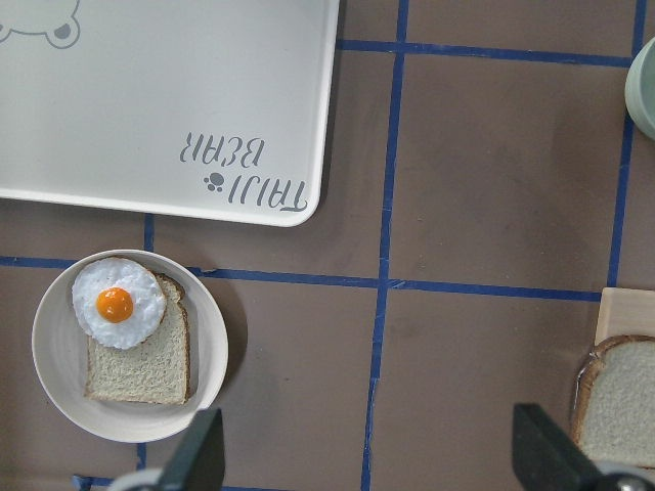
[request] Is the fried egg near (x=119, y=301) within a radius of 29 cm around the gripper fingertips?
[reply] No.
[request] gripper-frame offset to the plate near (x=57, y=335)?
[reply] 29.3 cm to the left, 7.1 cm down, 32.3 cm forward.
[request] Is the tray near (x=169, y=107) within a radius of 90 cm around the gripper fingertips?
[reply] Yes.
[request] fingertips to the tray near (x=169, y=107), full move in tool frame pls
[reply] 17.3 cm to the left, 15.9 cm up, 33.5 cm forward.
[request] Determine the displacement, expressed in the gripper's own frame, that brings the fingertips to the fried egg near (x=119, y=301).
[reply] 21.7 cm to the left, 3.0 cm down, 29.9 cm forward.
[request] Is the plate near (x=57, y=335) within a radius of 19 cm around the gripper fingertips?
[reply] No.
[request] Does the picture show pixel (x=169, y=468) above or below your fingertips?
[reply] Below.
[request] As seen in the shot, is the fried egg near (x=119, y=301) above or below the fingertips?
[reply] Above.
